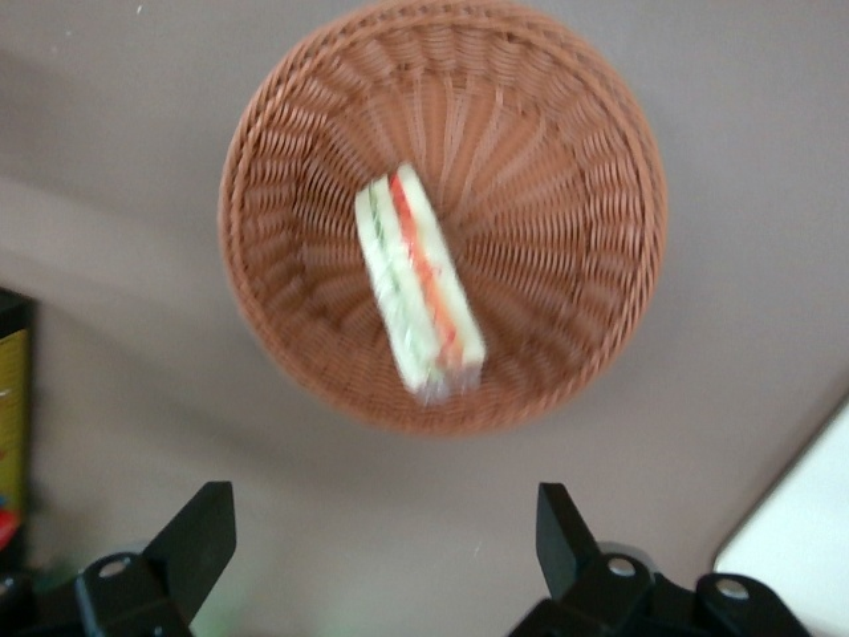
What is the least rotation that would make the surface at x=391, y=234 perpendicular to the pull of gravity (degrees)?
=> 50
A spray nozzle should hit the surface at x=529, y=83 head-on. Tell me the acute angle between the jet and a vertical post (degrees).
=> 57
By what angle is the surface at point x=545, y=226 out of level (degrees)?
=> 2
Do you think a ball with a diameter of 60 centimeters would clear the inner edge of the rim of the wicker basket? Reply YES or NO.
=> NO
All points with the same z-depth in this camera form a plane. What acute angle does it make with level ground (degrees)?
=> 22
